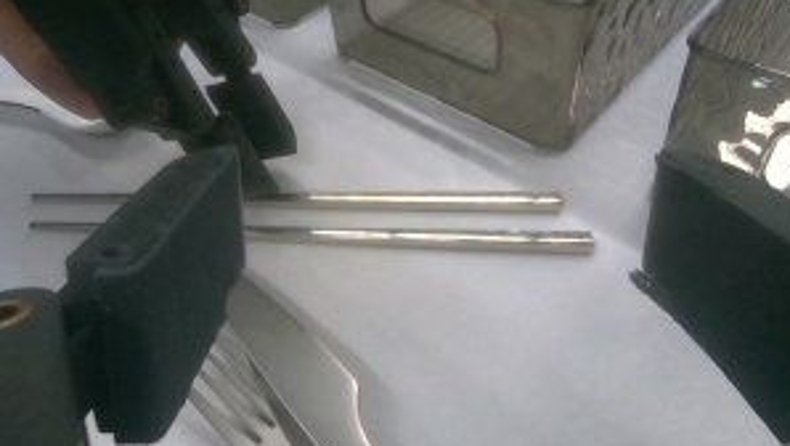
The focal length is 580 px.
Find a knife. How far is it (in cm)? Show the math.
Position in the image: (311, 383)
Endpoints: (271, 389), (333, 354)
Apparent size = sqrt((333 - 271)^2 + (389 - 354)^2) = 71 px
Actual size: about 2.1 cm
Distance = focal length * actual size / apparent size = 580 * 2.1 / 71 = 17.2 cm
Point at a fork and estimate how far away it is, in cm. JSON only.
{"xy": [234, 402], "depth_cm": 18.8}
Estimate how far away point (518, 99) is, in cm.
25.7
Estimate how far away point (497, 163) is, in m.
0.263
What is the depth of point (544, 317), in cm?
20.4
